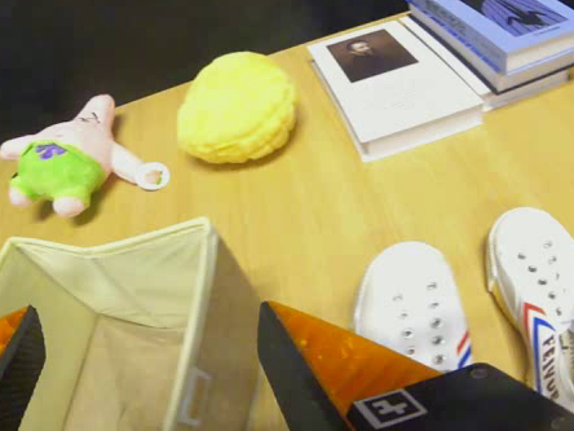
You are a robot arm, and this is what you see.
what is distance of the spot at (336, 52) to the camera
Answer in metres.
0.597
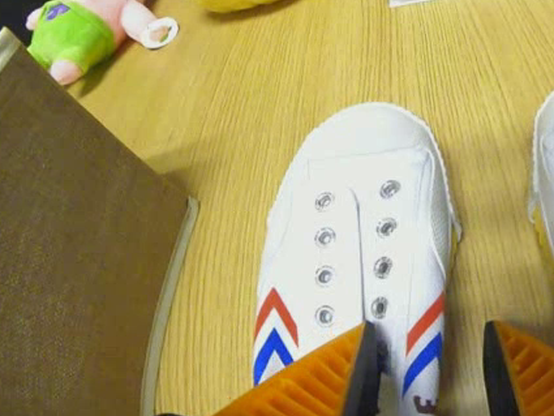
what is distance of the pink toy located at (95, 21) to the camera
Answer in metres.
0.430
